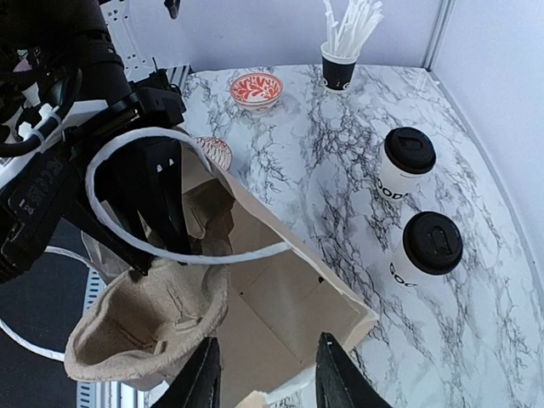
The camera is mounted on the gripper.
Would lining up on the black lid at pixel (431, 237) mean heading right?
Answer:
yes
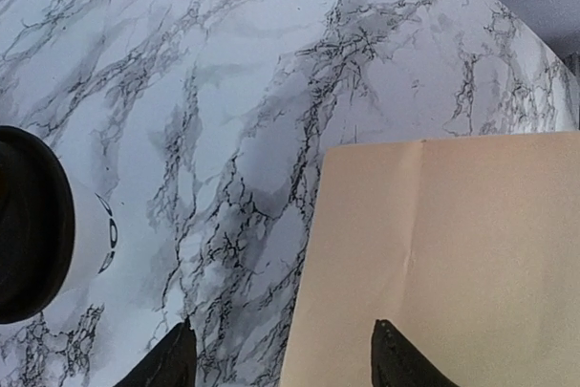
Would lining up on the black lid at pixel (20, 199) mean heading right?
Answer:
no
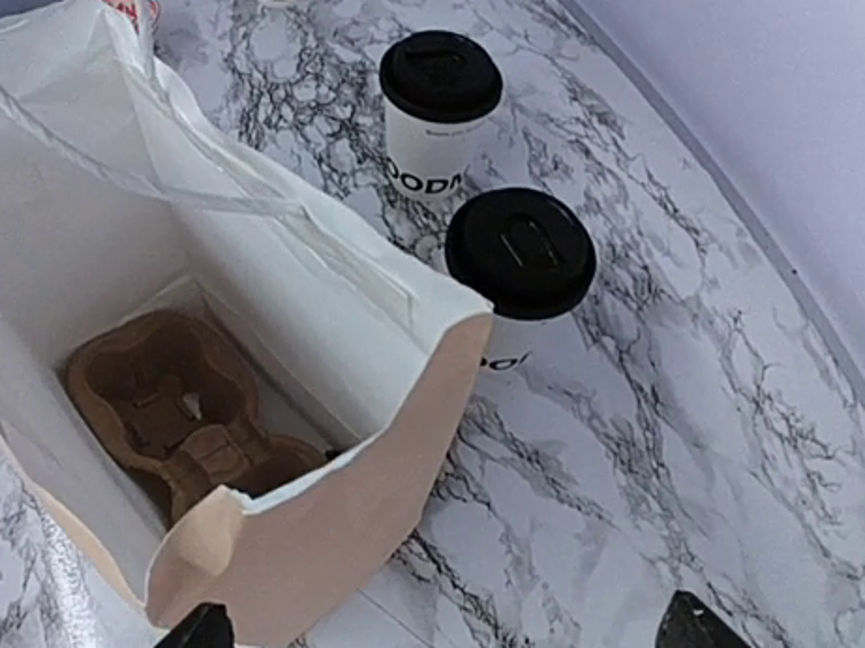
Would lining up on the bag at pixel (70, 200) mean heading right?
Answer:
no
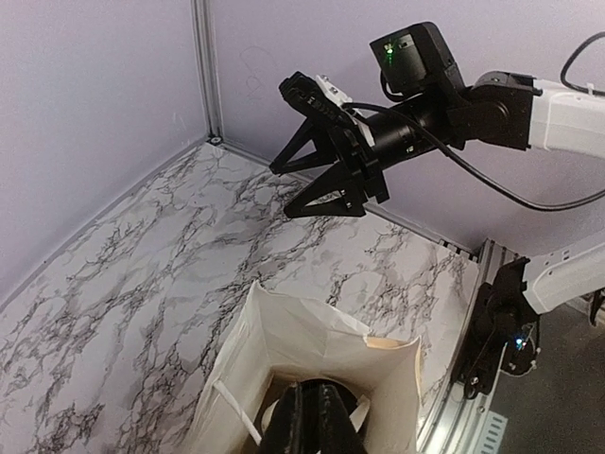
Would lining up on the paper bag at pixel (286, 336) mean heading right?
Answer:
no
